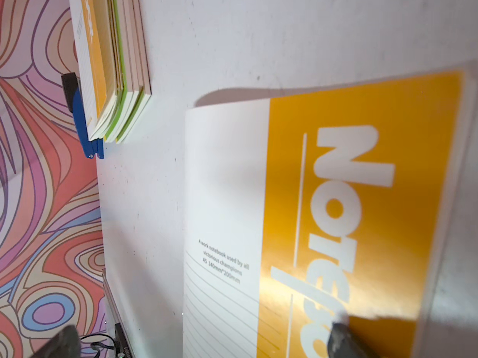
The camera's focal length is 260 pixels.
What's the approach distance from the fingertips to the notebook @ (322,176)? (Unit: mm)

Approximately 28 mm

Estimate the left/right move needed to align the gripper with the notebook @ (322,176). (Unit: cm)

4.3 cm to the right

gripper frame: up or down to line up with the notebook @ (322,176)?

Up

